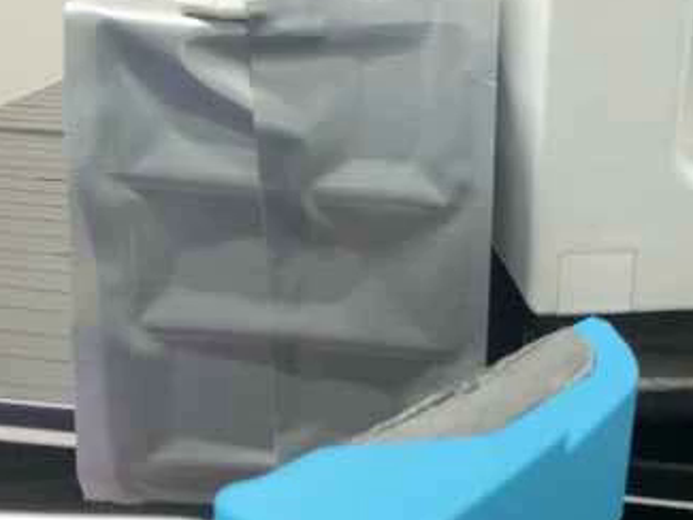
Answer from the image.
<question>How far off is the spot at [178, 312] from whoever took this picture?</question>
<answer>22.5 cm.</answer>
<question>Distance to the spot at [3, 75] exceeds distance to the spot at [86, 478] by how much?</question>
<answer>81.1 cm.</answer>
<question>So how far away from us is the spot at [357, 163] in this picture?</question>
<answer>20.6 cm.</answer>
<question>Length of the straight line joining the spot at [598, 275] and the spot at [3, 75]?</question>
<answer>94.6 cm.</answer>
